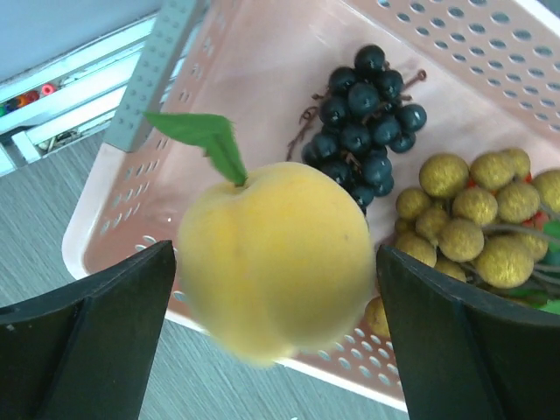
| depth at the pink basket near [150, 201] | 22.6 cm |
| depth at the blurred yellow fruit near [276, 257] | 11.8 cm |
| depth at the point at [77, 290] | 9.1 cm |
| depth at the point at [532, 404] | 6.3 cm |
